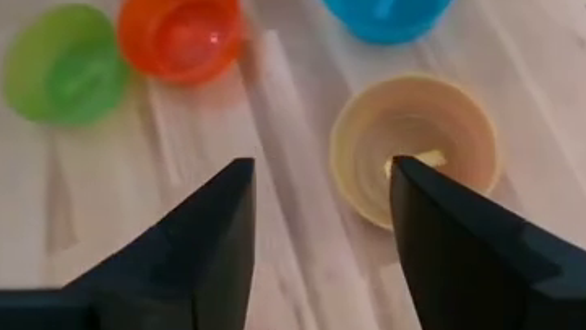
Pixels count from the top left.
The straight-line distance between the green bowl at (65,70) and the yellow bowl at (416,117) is 34.4 centimetres.
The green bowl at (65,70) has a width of 12.1 centimetres.
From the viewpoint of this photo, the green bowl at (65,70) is 52.8 centimetres away.
